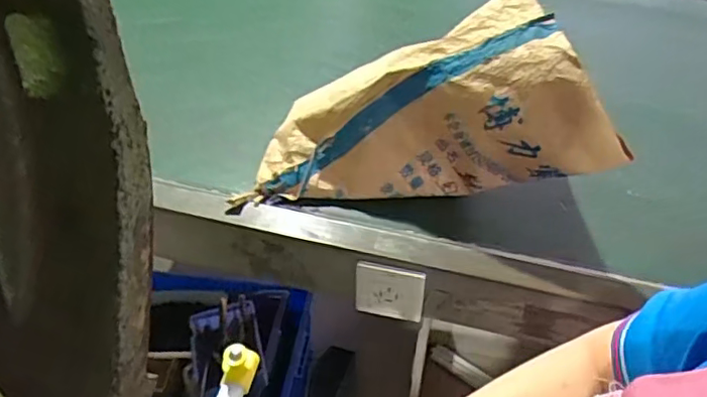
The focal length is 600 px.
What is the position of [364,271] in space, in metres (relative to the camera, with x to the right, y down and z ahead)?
(0.015, 0.093, 0.763)

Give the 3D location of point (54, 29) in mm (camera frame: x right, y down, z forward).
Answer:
(-69, -39, 148)

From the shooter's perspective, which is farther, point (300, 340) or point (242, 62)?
point (300, 340)

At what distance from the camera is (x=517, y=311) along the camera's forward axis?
74.9cm

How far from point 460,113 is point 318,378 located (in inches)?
45.75

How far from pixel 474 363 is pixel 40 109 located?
5.628 ft

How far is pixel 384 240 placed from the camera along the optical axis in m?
0.77

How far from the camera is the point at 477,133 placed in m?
0.75

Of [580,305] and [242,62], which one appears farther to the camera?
[242,62]

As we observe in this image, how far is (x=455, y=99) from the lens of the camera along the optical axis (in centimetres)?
75.1

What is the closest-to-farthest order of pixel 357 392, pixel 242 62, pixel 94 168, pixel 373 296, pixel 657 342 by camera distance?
pixel 94 168, pixel 657 342, pixel 373 296, pixel 242 62, pixel 357 392

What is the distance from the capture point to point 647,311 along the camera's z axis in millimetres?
357

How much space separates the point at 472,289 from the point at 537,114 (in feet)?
0.76

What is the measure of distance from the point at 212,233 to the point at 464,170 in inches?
13.71

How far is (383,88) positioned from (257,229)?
0.25 metres

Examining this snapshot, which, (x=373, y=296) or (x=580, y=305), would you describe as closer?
(x=580, y=305)

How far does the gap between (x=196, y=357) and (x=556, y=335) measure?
2.694 feet

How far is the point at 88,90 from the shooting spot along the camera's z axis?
0.16 meters

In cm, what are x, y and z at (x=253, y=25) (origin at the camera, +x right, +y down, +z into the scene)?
(-19.1, -33.5, 119.4)

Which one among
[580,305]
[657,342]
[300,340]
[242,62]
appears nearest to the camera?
[657,342]

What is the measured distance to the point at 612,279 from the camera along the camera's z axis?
0.73m

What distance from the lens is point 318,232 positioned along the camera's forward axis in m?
0.78

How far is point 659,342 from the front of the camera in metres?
0.33
